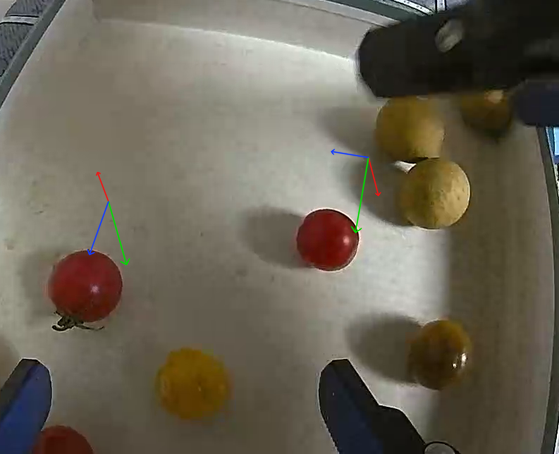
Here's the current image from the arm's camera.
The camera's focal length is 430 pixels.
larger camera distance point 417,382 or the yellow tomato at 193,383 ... Point 417,382.
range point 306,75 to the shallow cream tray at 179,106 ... 58 millimetres.
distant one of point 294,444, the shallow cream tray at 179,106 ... The shallow cream tray at 179,106.
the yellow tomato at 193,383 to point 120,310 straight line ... 38 millimetres.
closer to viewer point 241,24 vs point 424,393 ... Point 424,393.
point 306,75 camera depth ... 186 millimetres.
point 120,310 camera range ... 134 millimetres.
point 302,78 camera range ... 185 millimetres.
